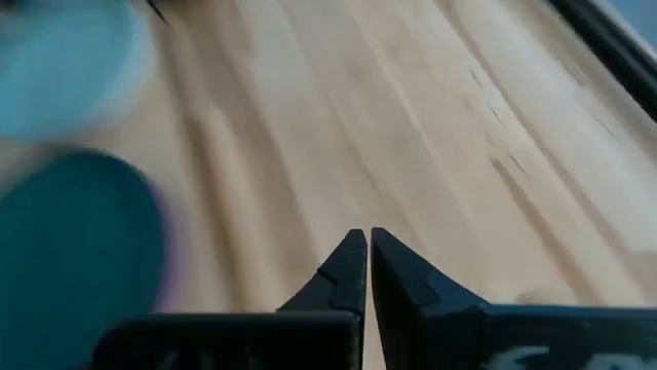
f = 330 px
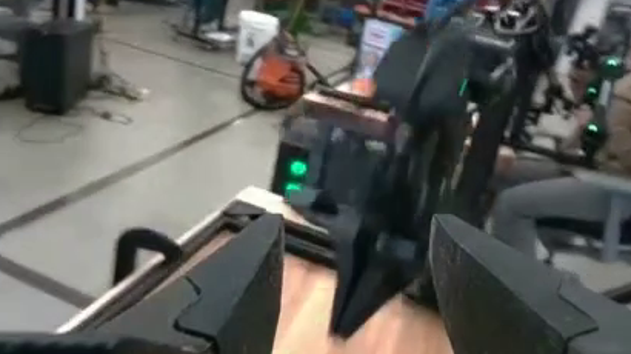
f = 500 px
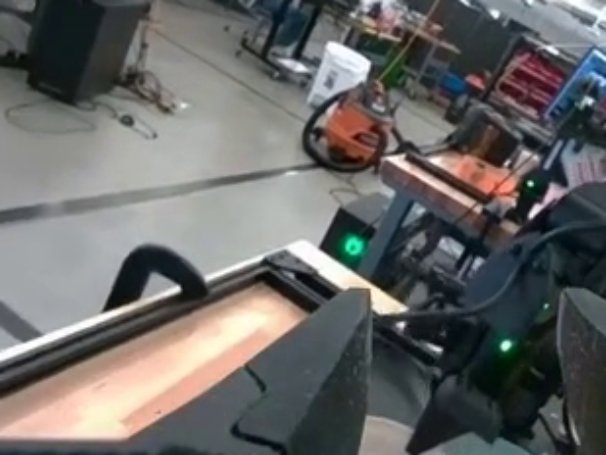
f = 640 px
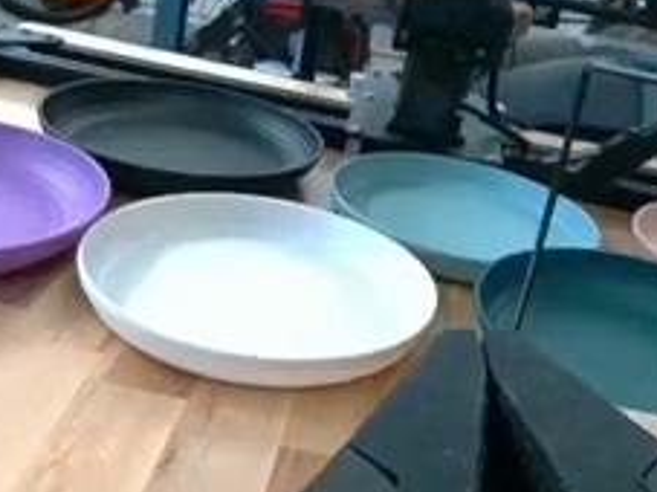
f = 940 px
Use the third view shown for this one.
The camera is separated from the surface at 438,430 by 55 cm.
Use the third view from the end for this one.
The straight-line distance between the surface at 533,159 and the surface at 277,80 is 314 cm.
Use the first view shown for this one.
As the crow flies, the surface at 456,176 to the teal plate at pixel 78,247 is 33 cm.
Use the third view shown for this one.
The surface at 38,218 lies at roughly 255 cm from the camera.
